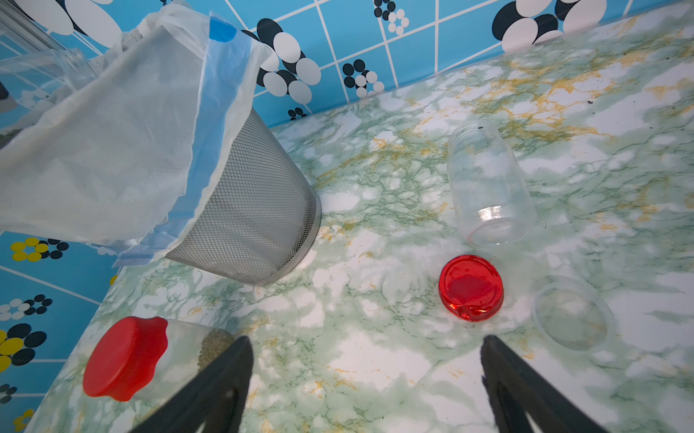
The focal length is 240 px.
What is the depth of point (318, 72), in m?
0.538
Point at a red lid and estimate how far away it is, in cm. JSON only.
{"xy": [131, 348], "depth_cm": 23.0}
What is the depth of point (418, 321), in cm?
27.0
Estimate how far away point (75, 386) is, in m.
0.417
